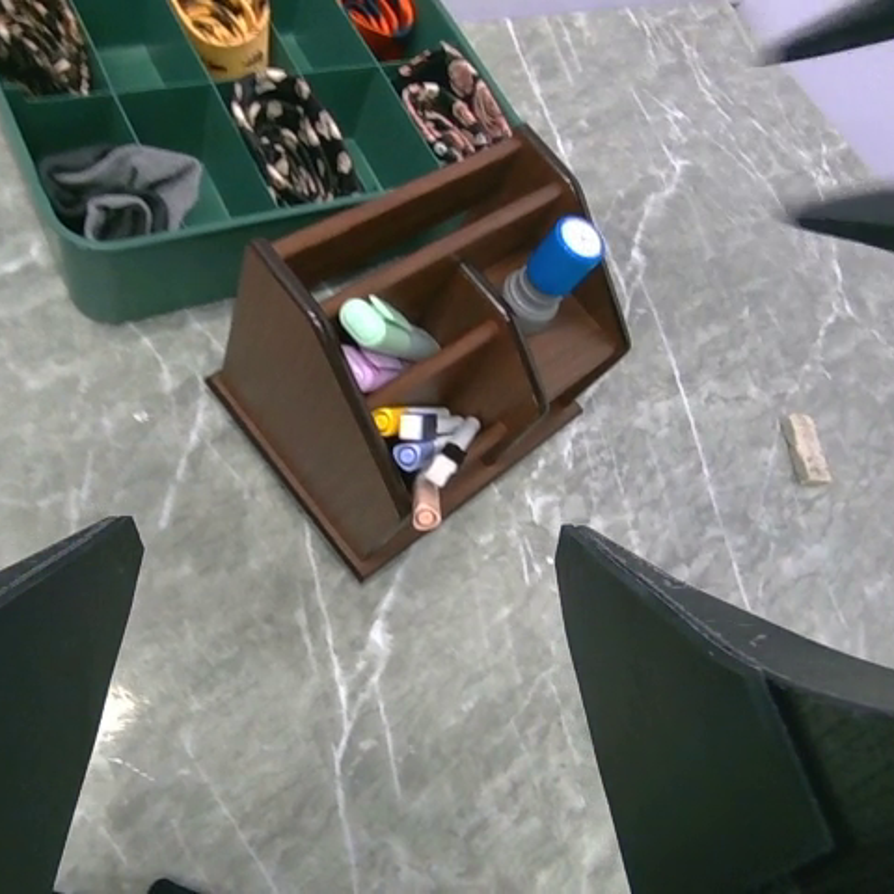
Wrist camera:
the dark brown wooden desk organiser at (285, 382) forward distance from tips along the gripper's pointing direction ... 0.167 m
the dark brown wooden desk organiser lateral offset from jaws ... 0.039 m to the left
